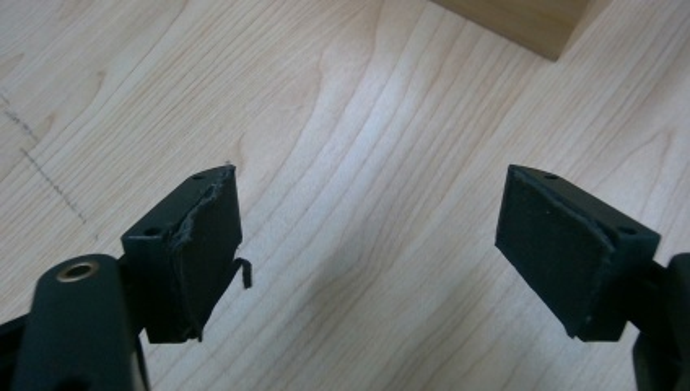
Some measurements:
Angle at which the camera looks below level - 67 deg
